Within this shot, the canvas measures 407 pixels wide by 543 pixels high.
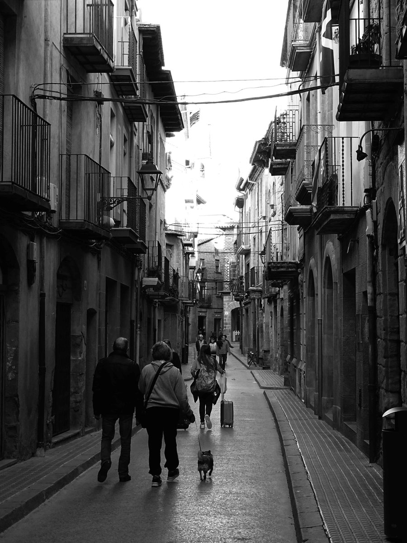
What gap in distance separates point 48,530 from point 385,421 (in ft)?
13.6

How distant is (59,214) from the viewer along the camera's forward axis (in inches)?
489

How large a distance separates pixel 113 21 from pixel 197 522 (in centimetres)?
1400

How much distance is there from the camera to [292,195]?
2272cm

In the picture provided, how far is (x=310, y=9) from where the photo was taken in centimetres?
1638

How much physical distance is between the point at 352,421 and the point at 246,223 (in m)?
44.7

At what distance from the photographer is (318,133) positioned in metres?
17.2

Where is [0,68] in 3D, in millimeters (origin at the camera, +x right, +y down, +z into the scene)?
(-2663, -2669, 9898)

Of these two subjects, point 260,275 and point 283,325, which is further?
point 260,275

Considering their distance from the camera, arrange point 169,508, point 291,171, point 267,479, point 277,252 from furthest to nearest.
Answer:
point 277,252 → point 291,171 → point 267,479 → point 169,508

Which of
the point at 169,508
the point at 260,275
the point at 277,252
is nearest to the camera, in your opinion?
the point at 169,508

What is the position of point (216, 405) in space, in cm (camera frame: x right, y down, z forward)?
(34, 352, 1978)

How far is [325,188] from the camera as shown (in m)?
14.4

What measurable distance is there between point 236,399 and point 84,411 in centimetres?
799

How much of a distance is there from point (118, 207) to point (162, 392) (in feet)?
32.1

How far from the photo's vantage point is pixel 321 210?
1216cm

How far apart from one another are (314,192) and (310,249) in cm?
345

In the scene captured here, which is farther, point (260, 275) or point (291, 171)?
point (260, 275)

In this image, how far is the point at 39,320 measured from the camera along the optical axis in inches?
445

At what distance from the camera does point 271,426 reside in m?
15.5

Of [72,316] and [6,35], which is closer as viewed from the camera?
[6,35]

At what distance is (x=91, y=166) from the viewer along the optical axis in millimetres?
14086

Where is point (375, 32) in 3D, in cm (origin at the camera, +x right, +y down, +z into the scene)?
(212, -295, 931)
